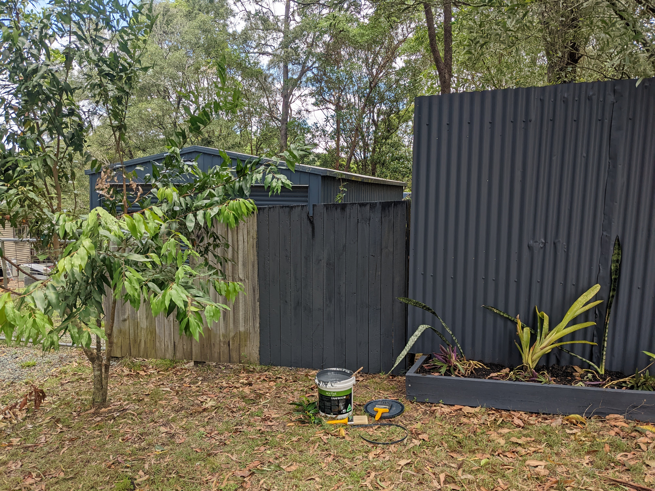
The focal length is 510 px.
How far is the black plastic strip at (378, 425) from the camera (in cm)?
308.8
